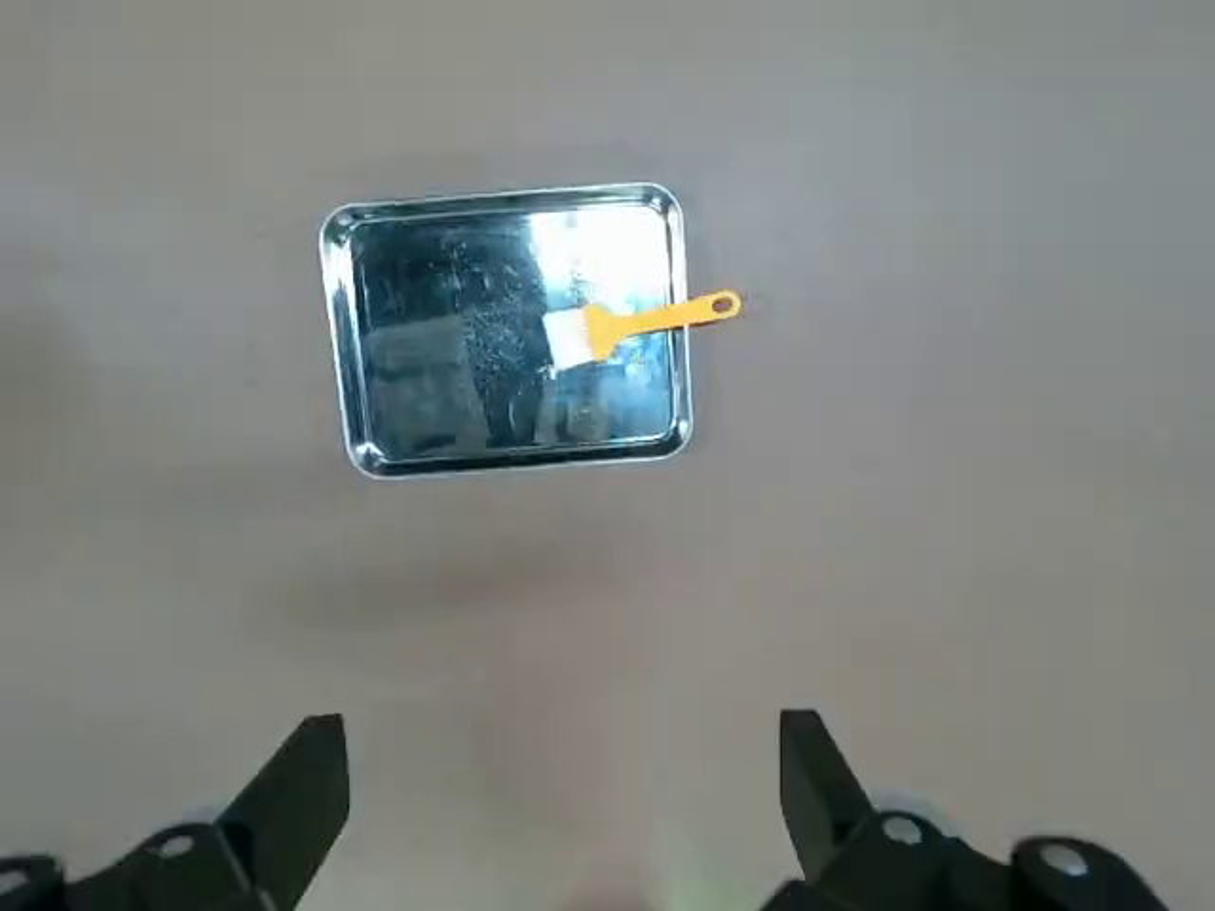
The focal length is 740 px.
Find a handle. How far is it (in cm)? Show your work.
Pixel: (724, 304)
Edge pixels: (624, 329), (742, 300)
Apparent size = √((742 - 624)² + (329 - 300)²) = 122 px
Actual size ≈ 9.0 cm
Depth = focal length × actual size / apparent size = 740 × 9.0 / 122 = 54.6 cm
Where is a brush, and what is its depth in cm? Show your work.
Pixel: (583, 333)
Edge pixels: (550, 342), (738, 298)
Apparent size = √((738 - 550)² + (342 - 298)²) = 193 px
Actual size ≈ 14.5 cm
Depth = focal length × actual size / apparent size = 740 × 14.5 / 193 = 55.6 cm
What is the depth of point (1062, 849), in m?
0.089
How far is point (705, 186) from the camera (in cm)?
55.0
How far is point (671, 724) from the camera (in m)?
0.624
